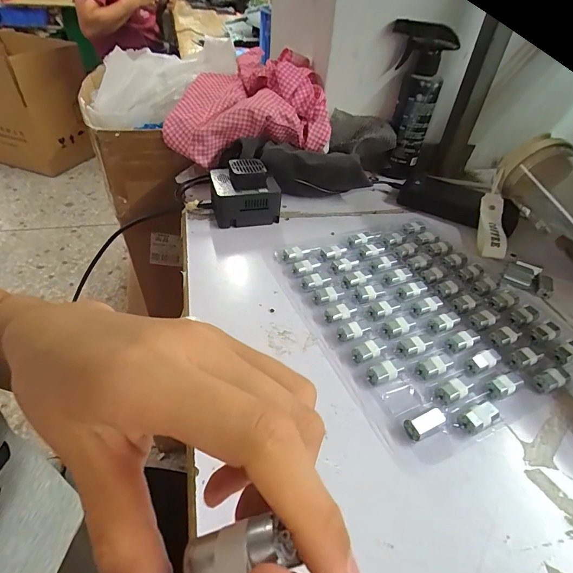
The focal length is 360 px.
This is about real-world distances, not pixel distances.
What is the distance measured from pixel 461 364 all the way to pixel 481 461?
7.9cm

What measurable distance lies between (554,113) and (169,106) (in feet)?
2.10

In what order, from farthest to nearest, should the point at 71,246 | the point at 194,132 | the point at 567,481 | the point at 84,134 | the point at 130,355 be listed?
the point at 84,134, the point at 71,246, the point at 194,132, the point at 567,481, the point at 130,355

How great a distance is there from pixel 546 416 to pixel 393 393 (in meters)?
0.12

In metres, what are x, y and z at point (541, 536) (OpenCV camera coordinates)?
(0.157, 0.154, 0.221)

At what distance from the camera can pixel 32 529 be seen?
8.93 inches

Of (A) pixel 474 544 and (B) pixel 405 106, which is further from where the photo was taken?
(B) pixel 405 106

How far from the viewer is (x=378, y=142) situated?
1.776 ft

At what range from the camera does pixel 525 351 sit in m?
0.32

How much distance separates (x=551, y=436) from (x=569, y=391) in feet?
0.16

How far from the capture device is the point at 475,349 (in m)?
0.32

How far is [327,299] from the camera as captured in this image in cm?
34.6

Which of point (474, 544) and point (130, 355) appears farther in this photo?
point (474, 544)

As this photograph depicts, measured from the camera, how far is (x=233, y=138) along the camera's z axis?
506mm

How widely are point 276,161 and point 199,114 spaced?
13.9 centimetres

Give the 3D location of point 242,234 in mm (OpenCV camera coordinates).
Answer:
(-53, -63, 434)

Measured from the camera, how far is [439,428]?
0.26 meters

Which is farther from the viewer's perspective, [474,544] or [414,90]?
[414,90]

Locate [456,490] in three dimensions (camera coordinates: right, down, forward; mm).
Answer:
(112, 134, 235)

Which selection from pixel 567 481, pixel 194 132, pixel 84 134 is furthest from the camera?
pixel 84 134

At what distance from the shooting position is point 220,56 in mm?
612

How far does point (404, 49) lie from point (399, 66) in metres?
0.03

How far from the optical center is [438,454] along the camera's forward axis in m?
0.25
